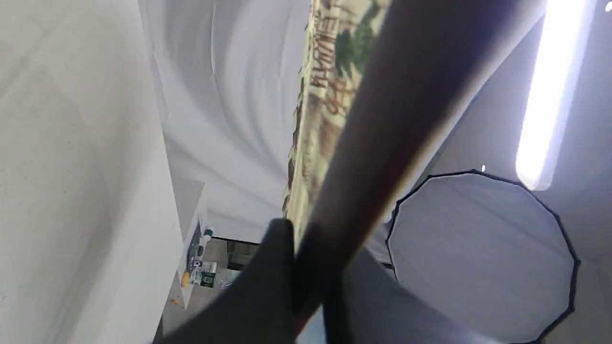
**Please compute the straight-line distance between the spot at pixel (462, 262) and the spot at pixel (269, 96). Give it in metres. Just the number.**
1.34

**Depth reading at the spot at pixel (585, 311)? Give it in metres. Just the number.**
2.98

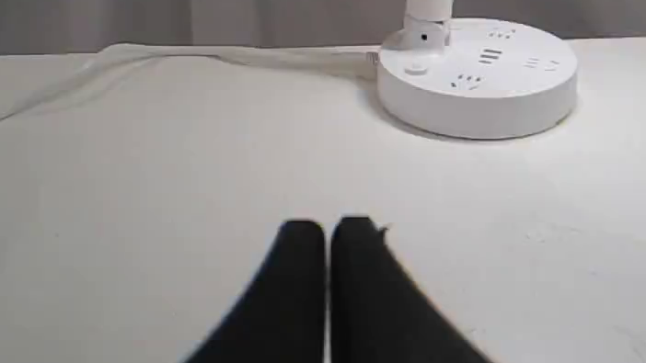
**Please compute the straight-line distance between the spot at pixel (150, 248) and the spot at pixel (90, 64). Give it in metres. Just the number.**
0.26

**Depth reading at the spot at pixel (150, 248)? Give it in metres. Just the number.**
0.47

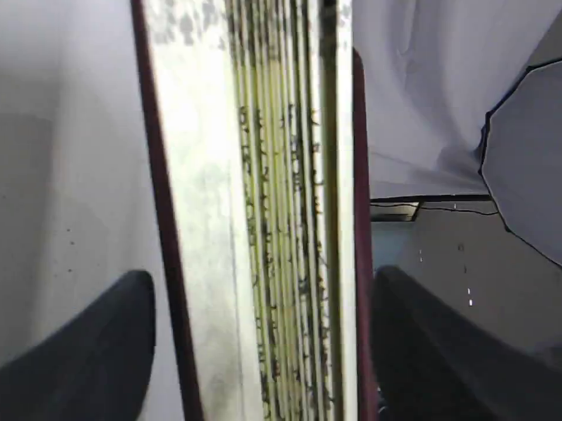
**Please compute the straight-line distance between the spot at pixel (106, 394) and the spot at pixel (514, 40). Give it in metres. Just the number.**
1.82

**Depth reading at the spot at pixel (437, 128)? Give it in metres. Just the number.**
2.05

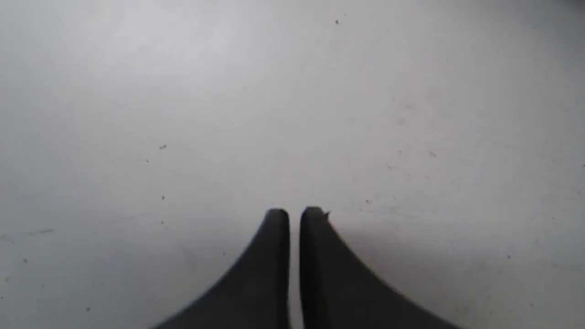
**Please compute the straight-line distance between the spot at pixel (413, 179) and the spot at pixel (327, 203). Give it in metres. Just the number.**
0.04

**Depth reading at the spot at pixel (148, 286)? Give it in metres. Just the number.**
0.18

